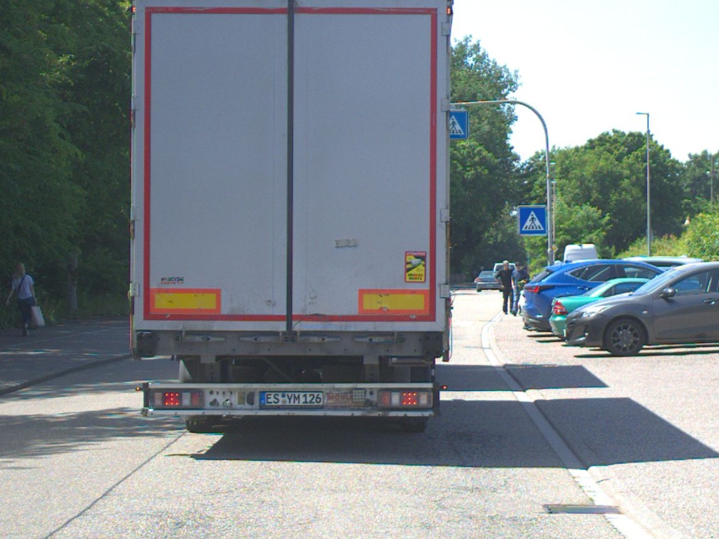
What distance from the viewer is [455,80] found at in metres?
16.7

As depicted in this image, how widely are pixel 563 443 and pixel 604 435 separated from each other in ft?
1.83

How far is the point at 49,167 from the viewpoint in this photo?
4621 cm

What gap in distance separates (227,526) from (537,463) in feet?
16.4

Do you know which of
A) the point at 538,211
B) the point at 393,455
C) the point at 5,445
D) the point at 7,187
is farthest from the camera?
the point at 538,211

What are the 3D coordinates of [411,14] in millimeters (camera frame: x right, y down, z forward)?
(400, -1954, 16545)

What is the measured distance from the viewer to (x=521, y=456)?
17.9 m

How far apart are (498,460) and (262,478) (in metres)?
2.34

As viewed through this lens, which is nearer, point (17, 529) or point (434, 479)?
point (17, 529)

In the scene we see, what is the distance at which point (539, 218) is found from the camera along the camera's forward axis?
59.2 m

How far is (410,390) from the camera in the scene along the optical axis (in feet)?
55.3

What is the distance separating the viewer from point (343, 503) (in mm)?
14212

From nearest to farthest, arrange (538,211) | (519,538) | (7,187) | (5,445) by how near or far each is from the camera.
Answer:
(519,538) < (5,445) < (7,187) < (538,211)

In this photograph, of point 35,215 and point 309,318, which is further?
point 35,215

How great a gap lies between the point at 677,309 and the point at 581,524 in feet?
70.7

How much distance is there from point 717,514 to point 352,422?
159 inches

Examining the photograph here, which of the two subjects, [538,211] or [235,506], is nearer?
[235,506]

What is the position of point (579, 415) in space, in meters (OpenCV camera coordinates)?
(2.29, 1.51, 22.27)

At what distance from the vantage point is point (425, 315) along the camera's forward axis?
654 inches

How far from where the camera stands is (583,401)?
24.1 m

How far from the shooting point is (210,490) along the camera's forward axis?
1498 centimetres

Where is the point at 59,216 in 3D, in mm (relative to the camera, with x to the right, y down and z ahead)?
(-6652, -1168, 47666)

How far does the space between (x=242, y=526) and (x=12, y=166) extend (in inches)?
1287
